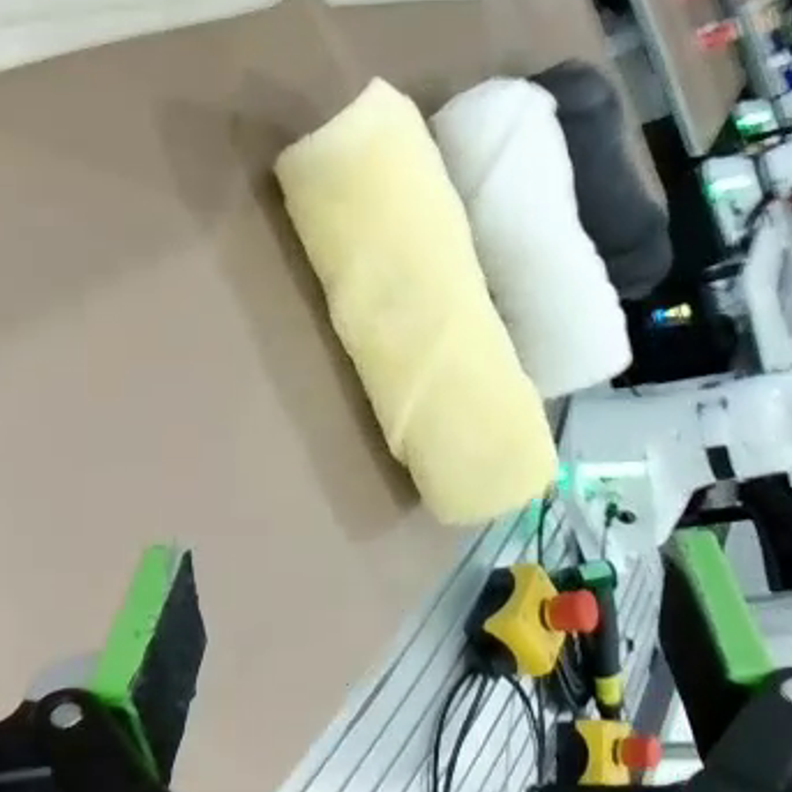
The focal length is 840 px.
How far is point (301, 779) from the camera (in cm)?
51.5
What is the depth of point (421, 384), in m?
0.41
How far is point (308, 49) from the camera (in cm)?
46.1
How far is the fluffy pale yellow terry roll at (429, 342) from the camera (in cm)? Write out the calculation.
Physical size ≈ 20.9 cm
Opposite edges: (338, 116), (498, 512)
Apparent size = √((498 − 338)² + (512 − 116)²) = 427 px
Distance = focal length × physical size ÷ apparent size = 840 × 20.9 ÷ 427 = 41.1 cm
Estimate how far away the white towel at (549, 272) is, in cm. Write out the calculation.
Physical size ≈ 20.6 cm
Opposite edges: (483, 86), (589, 384)
Apparent size = √((589 − 483)² + (384 − 86)²) = 316 px
Distance = focal length × physical size ÷ apparent size = 840 × 20.6 ÷ 316 = 54.8 cm
